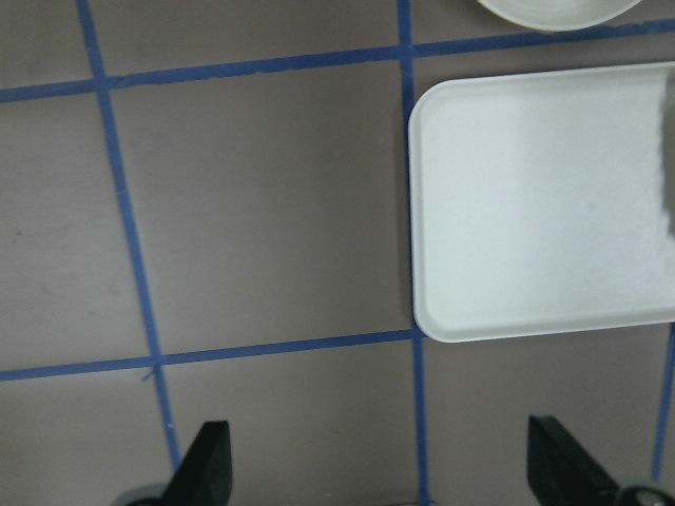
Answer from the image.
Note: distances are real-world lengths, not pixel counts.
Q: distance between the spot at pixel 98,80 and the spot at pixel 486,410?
0.448 m

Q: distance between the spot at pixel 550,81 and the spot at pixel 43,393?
0.521 m

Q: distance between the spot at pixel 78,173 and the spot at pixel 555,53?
0.394 m

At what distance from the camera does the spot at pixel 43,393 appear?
0.455 m

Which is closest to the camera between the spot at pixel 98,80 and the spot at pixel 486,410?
the spot at pixel 98,80

